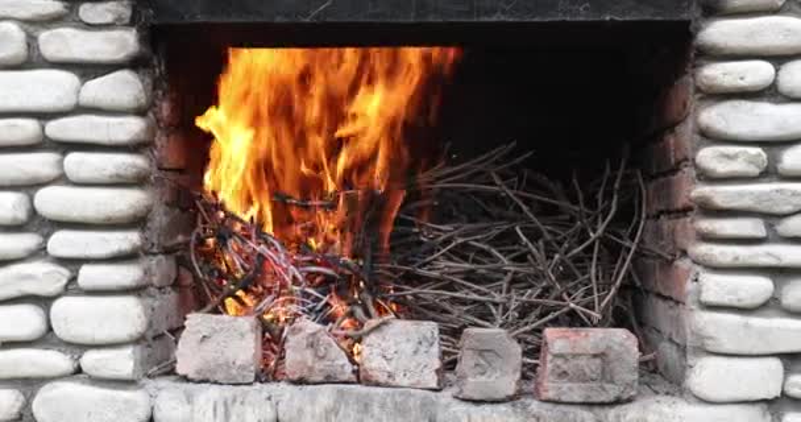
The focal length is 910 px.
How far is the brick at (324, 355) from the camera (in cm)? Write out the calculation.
Opposite edges: (283, 366), (353, 366)
Real size ≈ 18.0 cm
Size in pixels = 353 - 283 = 70 px
Depth = focal length × real size / size in pixels = 910 × 18.0 / 70 = 234.0 cm
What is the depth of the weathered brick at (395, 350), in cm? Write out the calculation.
Opposite edges: (359, 354), (440, 354)
Real size ≈ 20.5 cm
Size in pixels = 440 - 359 = 81 px
Depth = focal length × real size / size in pixels = 910 × 20.5 / 81 = 230.3 cm
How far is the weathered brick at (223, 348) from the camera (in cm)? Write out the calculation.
Opposite edges: (175, 351), (261, 350)
Real size ≈ 22.3 cm
Size in pixels = √((261 - 175)² + (351 - 350)²) = 86 px
Depth = focal length × real size / size in pixels = 910 × 22.3 / 86 = 236.0 cm
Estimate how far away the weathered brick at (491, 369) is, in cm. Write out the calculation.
Opposite edges: (486, 328), (486, 401)
Real size ≈ 18.2 cm
Size in pixels = 401 - 328 = 73 px
Depth = focal length × real size / size in pixels = 910 × 18.2 / 73 = 226.9 cm
